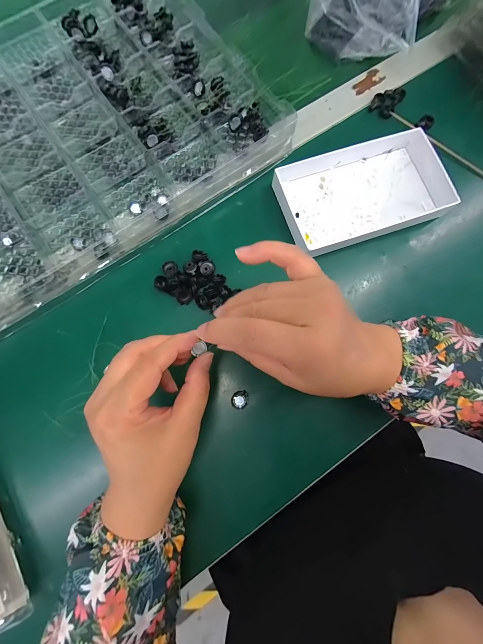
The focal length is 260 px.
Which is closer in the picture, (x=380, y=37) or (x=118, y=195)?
(x=118, y=195)

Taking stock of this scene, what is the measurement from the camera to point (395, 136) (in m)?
0.31

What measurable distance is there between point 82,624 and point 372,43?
62.8 cm

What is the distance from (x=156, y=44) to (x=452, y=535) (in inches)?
25.82

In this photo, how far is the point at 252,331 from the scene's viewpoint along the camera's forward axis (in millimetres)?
139

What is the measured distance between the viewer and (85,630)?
0.17 meters

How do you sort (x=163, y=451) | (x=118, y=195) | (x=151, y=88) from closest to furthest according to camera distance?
(x=163, y=451) < (x=118, y=195) < (x=151, y=88)

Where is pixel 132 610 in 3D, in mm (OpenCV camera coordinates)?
(-68, 180, 164)

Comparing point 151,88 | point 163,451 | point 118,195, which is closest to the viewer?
point 163,451

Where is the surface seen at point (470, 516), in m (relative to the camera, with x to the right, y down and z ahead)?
(0.248, 0.211, 0.287)

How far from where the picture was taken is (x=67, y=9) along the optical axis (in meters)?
0.31

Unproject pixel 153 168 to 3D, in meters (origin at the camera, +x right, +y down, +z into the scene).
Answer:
(-0.096, -0.167, 0.288)

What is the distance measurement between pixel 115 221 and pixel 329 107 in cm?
29.5

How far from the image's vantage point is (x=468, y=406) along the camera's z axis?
7.82 inches

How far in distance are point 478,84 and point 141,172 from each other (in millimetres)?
433

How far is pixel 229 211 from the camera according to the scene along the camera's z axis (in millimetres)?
305

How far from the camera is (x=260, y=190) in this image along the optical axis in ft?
0.99

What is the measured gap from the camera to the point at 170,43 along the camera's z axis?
315 mm

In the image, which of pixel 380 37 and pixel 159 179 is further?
pixel 380 37

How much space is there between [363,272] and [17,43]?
1.589 feet

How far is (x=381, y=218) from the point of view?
0.30m

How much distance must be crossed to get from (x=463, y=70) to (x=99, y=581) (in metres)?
0.64
